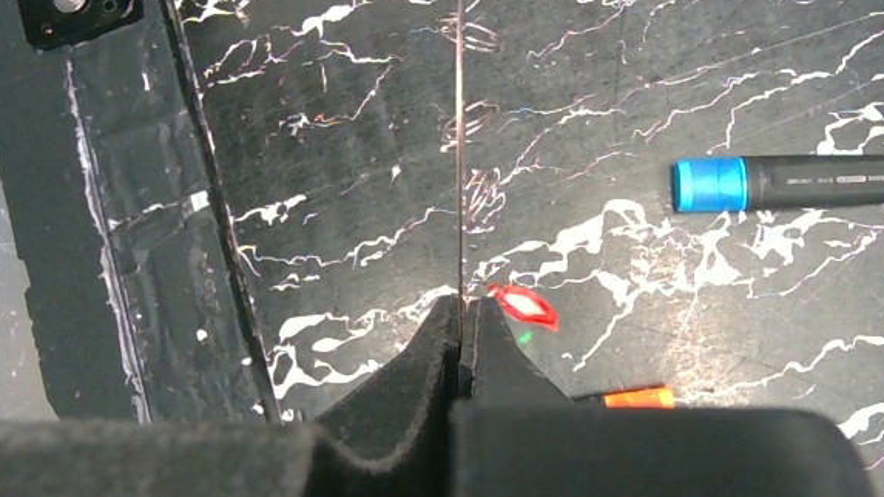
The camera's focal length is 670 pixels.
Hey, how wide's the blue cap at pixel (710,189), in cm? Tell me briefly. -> Roughly 3.6 cm.
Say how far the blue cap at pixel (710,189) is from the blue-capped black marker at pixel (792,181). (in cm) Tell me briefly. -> My estimate is 3.9 cm.
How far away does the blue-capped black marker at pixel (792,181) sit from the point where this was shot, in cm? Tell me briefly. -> Depth: 32.4 cm.
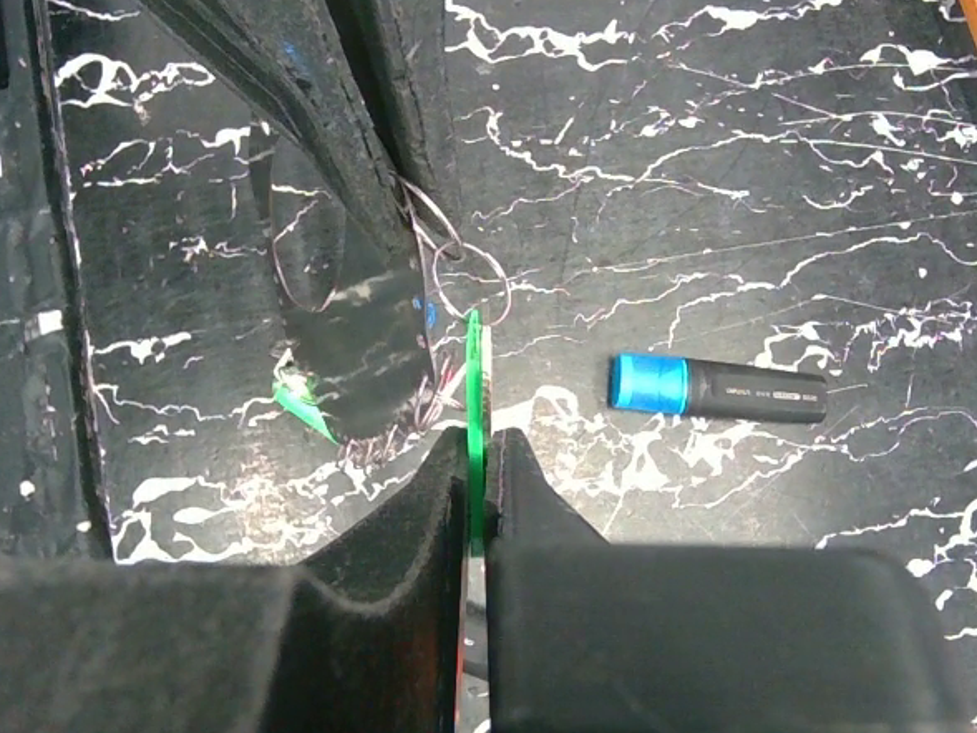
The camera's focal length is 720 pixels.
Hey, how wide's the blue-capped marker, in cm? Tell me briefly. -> Roughly 2.5 cm.
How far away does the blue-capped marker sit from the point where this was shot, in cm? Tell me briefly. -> Depth: 33.4 cm.
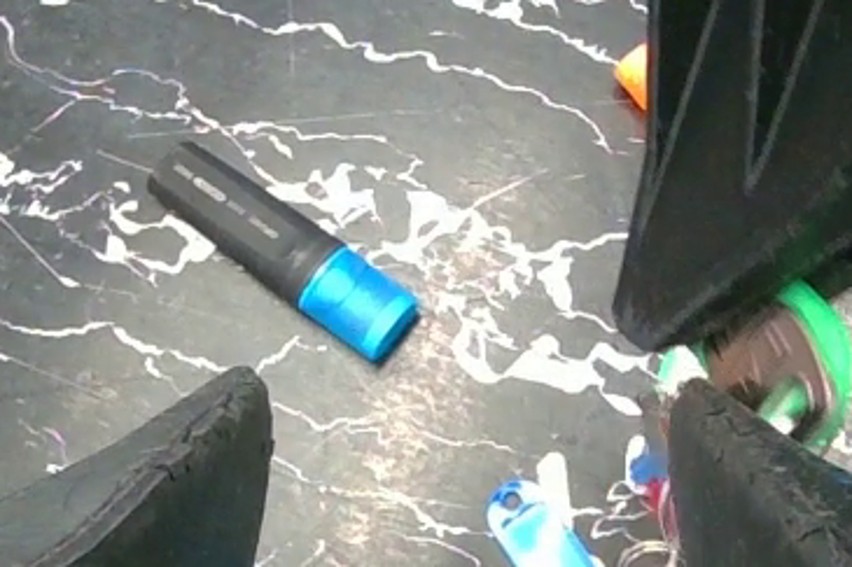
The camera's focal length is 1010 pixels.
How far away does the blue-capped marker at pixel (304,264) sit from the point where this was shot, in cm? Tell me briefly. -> Depth: 33.9 cm.
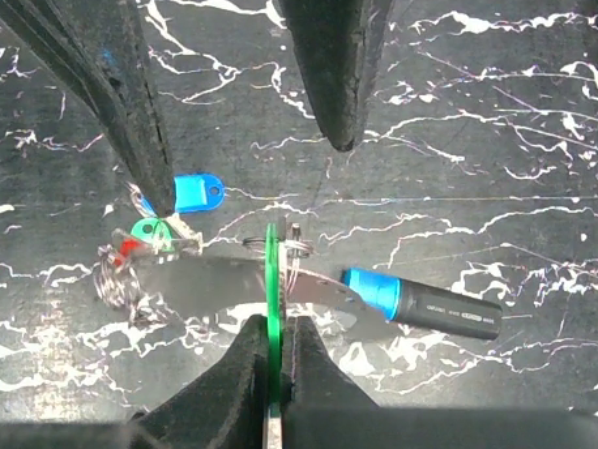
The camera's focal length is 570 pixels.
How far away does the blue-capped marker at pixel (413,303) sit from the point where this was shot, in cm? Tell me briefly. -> Depth: 34.5 cm.
